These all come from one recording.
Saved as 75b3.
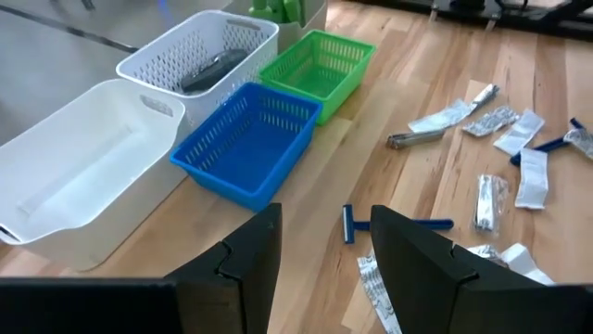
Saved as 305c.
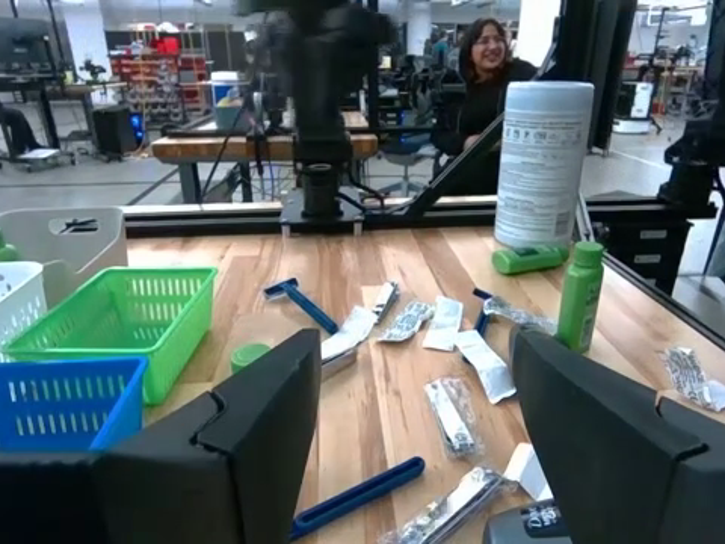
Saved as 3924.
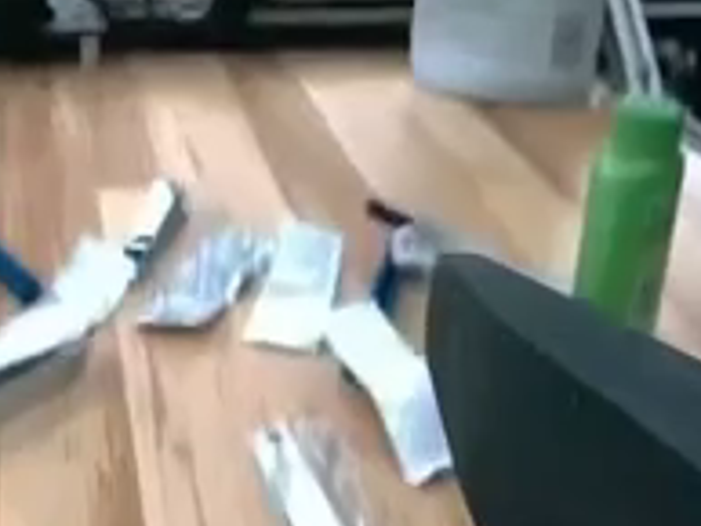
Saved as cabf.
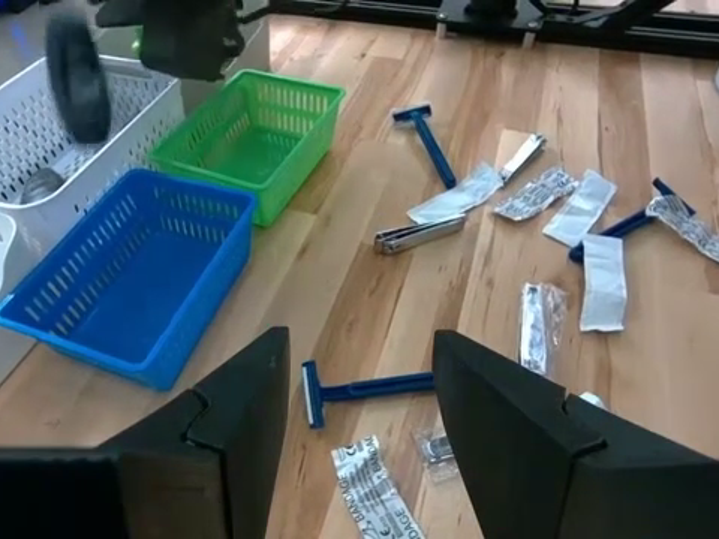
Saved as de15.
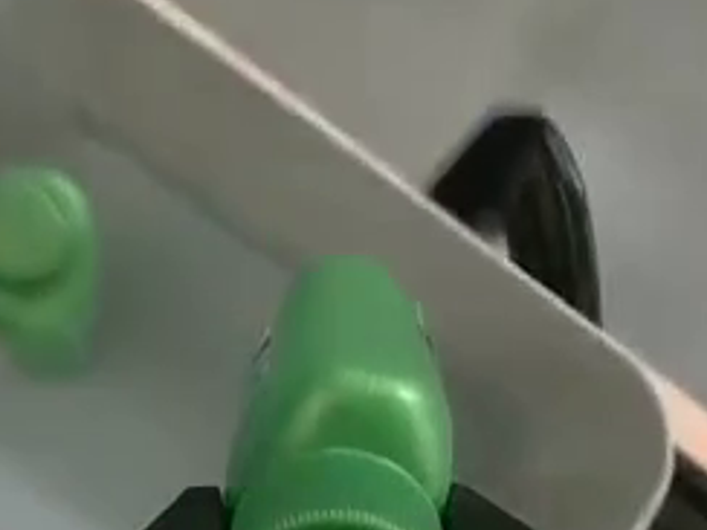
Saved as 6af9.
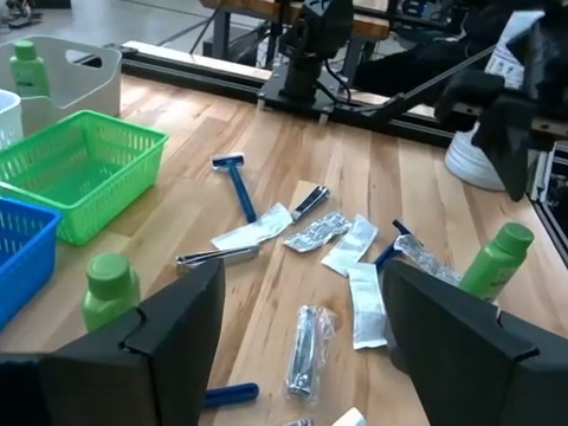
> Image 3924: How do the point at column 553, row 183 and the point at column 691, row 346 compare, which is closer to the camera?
The point at column 691, row 346.
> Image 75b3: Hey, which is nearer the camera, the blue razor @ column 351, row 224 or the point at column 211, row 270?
The point at column 211, row 270.
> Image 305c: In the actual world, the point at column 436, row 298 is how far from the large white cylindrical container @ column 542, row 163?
25.1 centimetres.
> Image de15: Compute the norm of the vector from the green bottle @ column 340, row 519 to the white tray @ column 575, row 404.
15.3 centimetres.
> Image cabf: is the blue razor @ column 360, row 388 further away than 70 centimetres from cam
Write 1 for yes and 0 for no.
0
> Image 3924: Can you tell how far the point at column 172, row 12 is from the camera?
73.9 centimetres.
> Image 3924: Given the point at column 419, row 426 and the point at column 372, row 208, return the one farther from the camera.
The point at column 372, row 208.
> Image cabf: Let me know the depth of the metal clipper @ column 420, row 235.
38.7 centimetres.
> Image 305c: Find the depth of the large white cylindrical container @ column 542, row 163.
63.0 centimetres.
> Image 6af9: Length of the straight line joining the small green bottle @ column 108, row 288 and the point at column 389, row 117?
54.0 centimetres.
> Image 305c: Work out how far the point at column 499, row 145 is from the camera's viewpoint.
75.9 centimetres.
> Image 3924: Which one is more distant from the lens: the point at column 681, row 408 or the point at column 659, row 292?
The point at column 659, row 292.
